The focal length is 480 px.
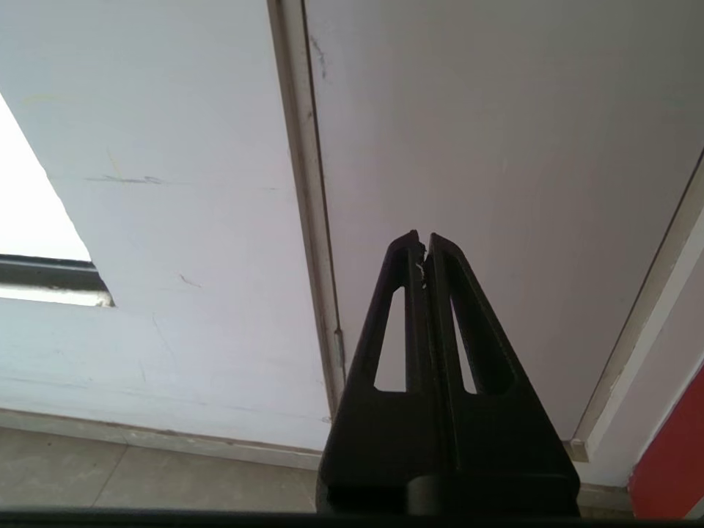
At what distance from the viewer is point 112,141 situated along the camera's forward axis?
2.307 ft

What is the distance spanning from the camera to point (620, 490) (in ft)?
3.383

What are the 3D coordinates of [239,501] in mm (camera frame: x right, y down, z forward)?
(-268, 569, 1151)

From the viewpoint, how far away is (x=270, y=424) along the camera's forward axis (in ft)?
3.686

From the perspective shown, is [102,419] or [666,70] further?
[102,419]

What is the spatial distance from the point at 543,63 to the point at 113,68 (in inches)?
21.20

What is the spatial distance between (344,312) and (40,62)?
0.579 m

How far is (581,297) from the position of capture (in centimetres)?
76.2

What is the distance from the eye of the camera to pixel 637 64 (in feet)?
1.768

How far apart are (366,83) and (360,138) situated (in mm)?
75

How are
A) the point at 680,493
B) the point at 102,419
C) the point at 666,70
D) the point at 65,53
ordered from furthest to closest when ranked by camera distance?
the point at 102,419, the point at 680,493, the point at 65,53, the point at 666,70

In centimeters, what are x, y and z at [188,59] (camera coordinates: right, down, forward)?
(-20.1, -25.3, 60.7)

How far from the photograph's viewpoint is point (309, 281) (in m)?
0.808

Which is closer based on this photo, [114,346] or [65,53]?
[65,53]

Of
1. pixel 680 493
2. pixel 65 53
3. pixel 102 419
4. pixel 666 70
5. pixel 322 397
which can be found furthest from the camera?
pixel 102 419

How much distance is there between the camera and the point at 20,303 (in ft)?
3.269

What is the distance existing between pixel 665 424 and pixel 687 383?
114 mm

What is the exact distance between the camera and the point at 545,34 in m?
0.539

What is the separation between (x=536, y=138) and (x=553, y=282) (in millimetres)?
253

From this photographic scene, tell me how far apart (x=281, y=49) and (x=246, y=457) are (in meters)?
0.996

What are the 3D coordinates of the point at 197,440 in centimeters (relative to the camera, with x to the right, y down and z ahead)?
(-38.5, 44.2, 121.4)

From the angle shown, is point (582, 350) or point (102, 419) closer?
point (582, 350)

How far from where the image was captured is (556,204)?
66.8 centimetres
